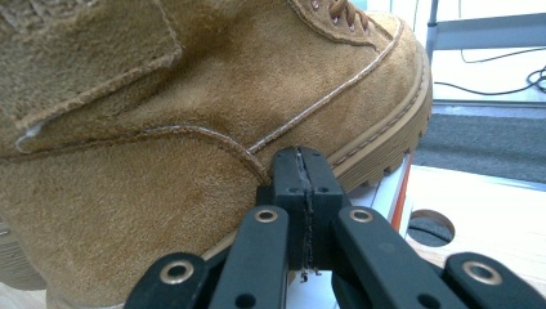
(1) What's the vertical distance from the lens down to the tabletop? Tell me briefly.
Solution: It's 0.297 meters up.
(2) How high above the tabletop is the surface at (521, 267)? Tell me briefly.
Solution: It's 0.000 meters up.
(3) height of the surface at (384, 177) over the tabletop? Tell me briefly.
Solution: It's 0.171 meters up.
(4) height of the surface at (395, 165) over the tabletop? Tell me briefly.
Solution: It's 0.175 meters up.
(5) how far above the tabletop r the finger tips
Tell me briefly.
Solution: The tips are 0.220 meters up.
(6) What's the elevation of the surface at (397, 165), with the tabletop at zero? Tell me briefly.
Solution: It's 0.174 meters up.
